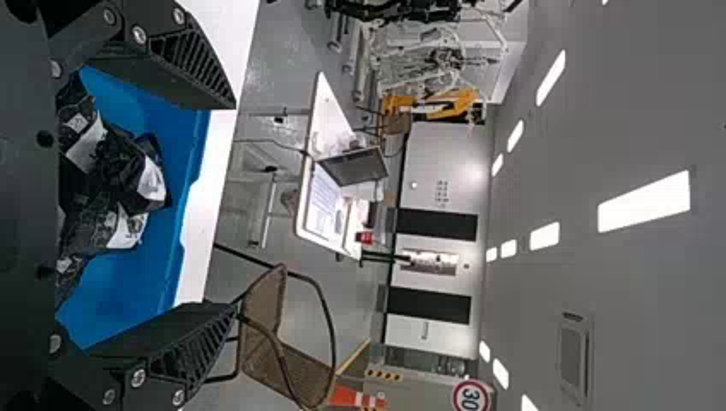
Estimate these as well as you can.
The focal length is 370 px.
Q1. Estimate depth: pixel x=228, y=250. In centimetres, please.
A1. 192cm

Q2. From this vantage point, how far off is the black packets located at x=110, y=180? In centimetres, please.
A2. 36cm

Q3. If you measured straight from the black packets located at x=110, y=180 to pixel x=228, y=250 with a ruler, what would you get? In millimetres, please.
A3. 1660mm

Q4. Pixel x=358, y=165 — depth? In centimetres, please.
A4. 144cm

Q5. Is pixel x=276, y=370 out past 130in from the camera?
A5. no

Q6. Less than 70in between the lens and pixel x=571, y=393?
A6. no

